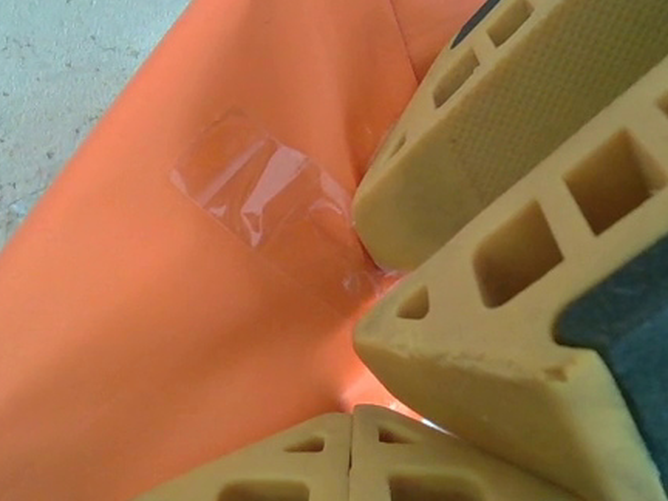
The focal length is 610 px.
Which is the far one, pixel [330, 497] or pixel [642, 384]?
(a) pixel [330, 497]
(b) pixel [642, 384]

a

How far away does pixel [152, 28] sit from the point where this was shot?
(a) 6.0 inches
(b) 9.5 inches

b

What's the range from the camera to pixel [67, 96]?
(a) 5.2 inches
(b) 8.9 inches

b

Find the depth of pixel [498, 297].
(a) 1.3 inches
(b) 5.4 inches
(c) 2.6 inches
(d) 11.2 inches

c

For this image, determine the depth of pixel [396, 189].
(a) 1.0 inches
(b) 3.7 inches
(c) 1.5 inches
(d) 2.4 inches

b

